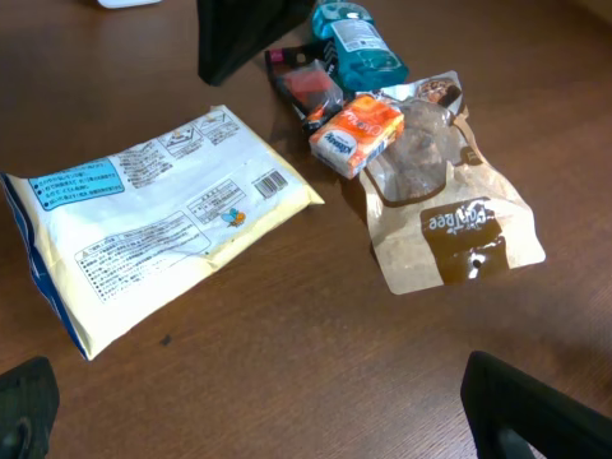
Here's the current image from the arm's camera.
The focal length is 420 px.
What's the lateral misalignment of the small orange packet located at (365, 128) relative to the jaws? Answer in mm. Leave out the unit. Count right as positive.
94
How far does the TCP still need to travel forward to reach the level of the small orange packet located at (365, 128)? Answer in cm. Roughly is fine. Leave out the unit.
31
